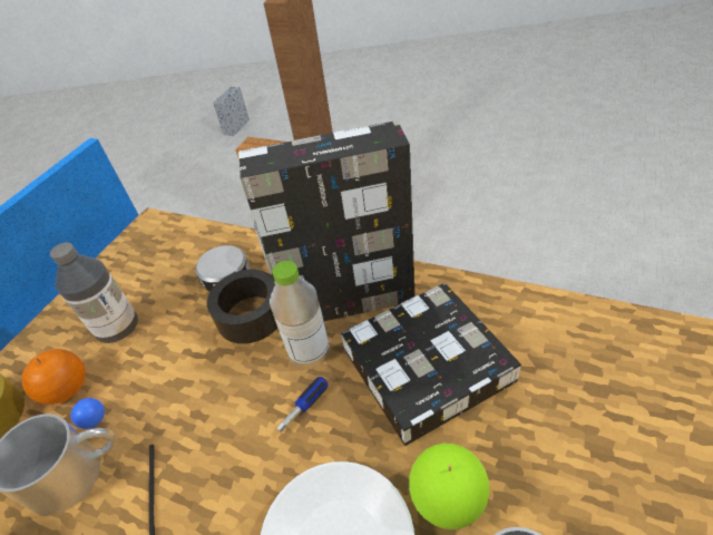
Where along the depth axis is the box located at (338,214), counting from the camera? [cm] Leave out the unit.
61.7
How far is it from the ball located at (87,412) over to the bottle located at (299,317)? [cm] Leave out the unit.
30.8
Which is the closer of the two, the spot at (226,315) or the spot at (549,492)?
spot at (549,492)
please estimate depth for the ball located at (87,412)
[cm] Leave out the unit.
64.7
